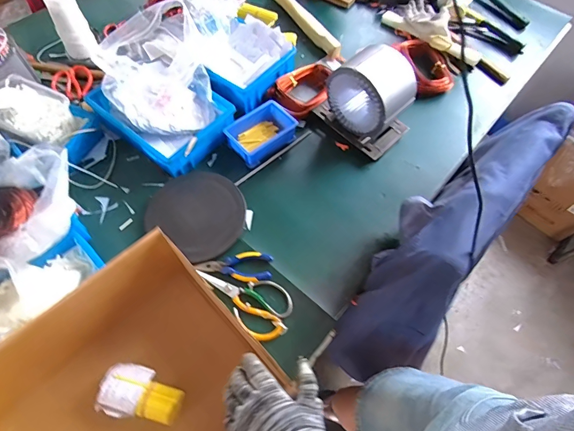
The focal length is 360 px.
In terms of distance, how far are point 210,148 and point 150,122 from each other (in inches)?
5.20

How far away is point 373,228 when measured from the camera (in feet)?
2.521

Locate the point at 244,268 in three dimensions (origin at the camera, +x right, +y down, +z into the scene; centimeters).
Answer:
(-8.0, 9.9, 67.9)

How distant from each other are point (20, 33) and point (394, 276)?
1.412 meters

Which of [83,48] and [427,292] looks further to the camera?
[83,48]

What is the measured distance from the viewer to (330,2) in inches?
42.66

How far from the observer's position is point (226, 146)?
0.820 metres

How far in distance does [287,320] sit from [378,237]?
26.0 cm

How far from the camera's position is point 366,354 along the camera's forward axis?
2.869 feet

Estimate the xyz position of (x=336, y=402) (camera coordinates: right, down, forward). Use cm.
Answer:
(11.0, 41.1, 79.2)

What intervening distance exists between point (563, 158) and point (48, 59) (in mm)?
1713

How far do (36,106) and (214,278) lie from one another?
0.501 m

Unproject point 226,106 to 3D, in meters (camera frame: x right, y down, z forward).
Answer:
(-0.132, -0.239, 0.790)

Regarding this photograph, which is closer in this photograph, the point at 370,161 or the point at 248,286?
the point at 248,286

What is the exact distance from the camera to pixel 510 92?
1099 millimetres

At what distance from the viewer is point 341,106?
2.558ft

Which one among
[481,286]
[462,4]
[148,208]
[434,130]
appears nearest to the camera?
[148,208]

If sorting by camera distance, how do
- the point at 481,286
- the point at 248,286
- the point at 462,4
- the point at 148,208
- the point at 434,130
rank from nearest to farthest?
the point at 248,286, the point at 148,208, the point at 434,130, the point at 462,4, the point at 481,286

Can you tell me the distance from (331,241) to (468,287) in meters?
1.020

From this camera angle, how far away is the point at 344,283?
27.67 inches

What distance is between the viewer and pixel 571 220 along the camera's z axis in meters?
1.562

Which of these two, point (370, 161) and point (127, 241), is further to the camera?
point (370, 161)

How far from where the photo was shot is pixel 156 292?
0.577 metres
